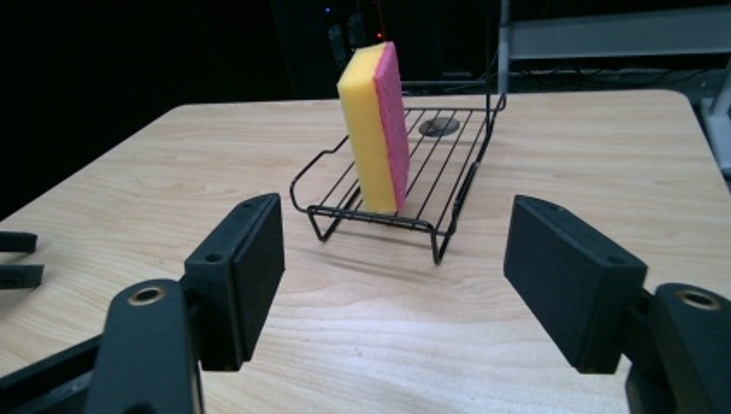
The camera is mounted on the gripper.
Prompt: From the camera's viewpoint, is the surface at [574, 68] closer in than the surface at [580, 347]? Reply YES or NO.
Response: NO.

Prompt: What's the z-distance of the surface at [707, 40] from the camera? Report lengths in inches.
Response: 50

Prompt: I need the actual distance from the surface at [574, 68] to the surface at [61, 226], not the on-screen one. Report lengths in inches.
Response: 81

